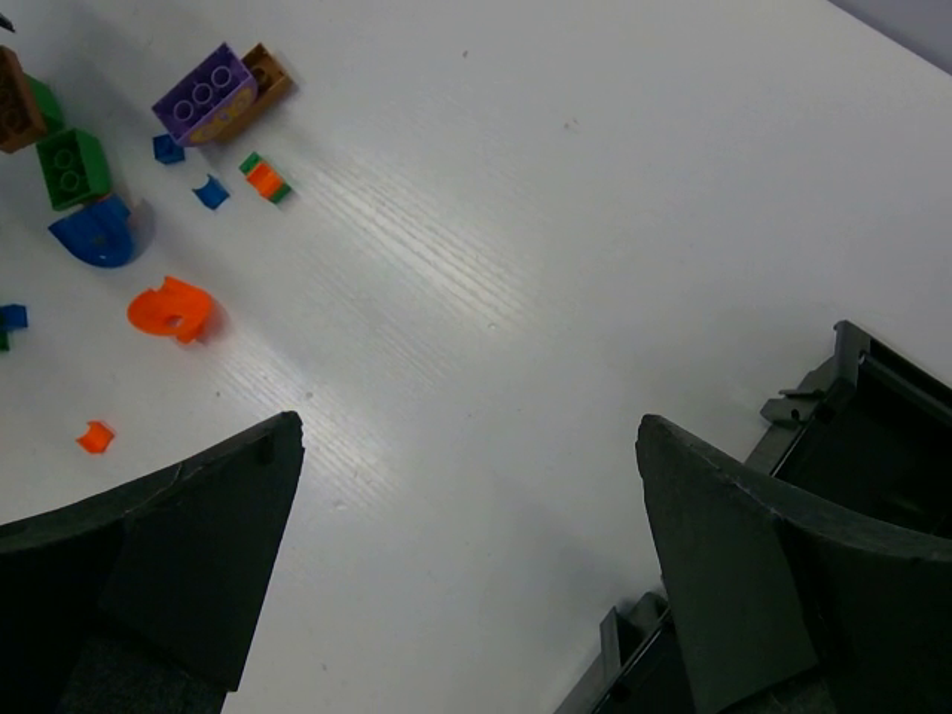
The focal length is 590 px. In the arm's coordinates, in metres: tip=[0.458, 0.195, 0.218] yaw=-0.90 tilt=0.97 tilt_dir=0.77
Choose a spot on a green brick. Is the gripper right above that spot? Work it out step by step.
Green brick: pixel (75, 164)
Spot straight below the gripper: (531, 413)
Offset right in the picture ≈ -0.299 m
Offset up in the picture ≈ 0.164 m
Picture right, in the arm's axes = (cos(yaw), sin(yaw)) = (cos(-0.90), sin(-0.90)) = (0.622, -0.783)
Picture up, in the arm's axes = (-sin(yaw), cos(yaw)) = (0.783, 0.622)
Move = offset right × picture right + offset up × picture up = -0.299 × (0.622, -0.783) + 0.164 × (0.783, 0.622) = (-0.058, 0.336) m
Goal = tip + move = (0.458, 0.195) + (-0.058, 0.336) = (0.400, 0.531) m
Distance to move = √((-0.058)² + 0.336²) = 0.341 m
Lined up (within 0.02 m)? 0.341 ≥ 0.02, so no
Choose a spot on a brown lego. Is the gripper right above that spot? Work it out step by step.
Brown lego: pixel (272, 81)
Spot straight below the gripper: (531, 413)
Offset right in the picture ≈ -0.166 m
Offset up in the picture ≈ 0.216 m
Picture right, in the arm's axes = (cos(yaw), sin(yaw)) = (cos(-0.90), sin(-0.90)) = (0.622, -0.783)
Picture up, in the arm's axes = (-sin(yaw), cos(yaw)) = (0.783, 0.622)
Move = offset right × picture right + offset up × picture up = -0.166 × (0.622, -0.783) + 0.216 × (0.783, 0.622) = (0.066, 0.264) m
Goal = tip + move = (0.458, 0.195) + (0.066, 0.264) = (0.524, 0.459) m
Distance to move = √(0.066² + 0.264²) = 0.272 m
Lined up (within 0.02 m)? 0.272 ≥ 0.02, so no
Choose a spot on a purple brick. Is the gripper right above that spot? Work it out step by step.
Purple brick: pixel (219, 88)
Spot straight below the gripper: (531, 413)
Offset right in the picture ≈ -0.188 m
Offset up in the picture ≈ 0.200 m
Picture right, in the arm's axes = (cos(yaw), sin(yaw)) = (cos(-0.90), sin(-0.90)) = (0.622, -0.783)
Picture up, in the arm's axes = (-sin(yaw), cos(yaw)) = (0.783, 0.622)
Move = offset right × picture right + offset up × picture up = -0.188 × (0.622, -0.783) + 0.200 × (0.783, 0.622) = (0.040, 0.272) m
Goal = tip + move = (0.458, 0.195) + (0.040, 0.272) = (0.498, 0.467) m
Distance to move = √(0.040² + 0.272²) = 0.275 m
Lined up (within 0.02 m)? 0.275 ≥ 0.02, so no
